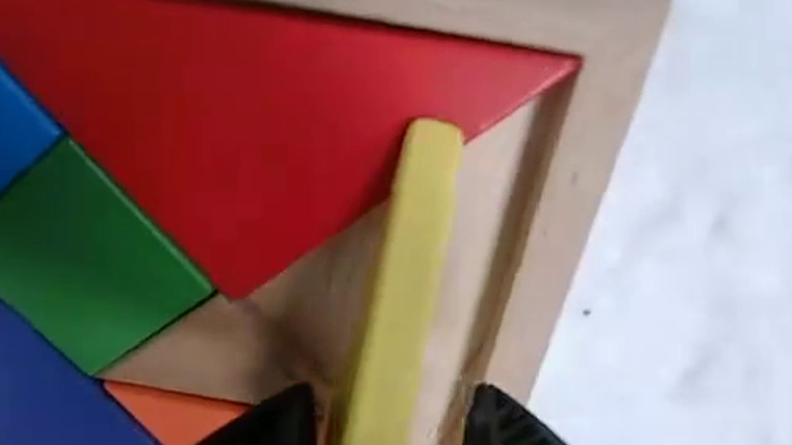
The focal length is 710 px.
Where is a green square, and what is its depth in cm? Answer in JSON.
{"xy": [76, 253], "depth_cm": 12.2}
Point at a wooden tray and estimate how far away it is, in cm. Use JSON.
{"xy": [612, 129], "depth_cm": 10.7}
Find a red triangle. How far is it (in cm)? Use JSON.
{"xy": [242, 114], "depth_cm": 10.8}
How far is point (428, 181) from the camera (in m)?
0.104
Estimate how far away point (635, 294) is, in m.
0.128
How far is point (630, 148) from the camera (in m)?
0.115
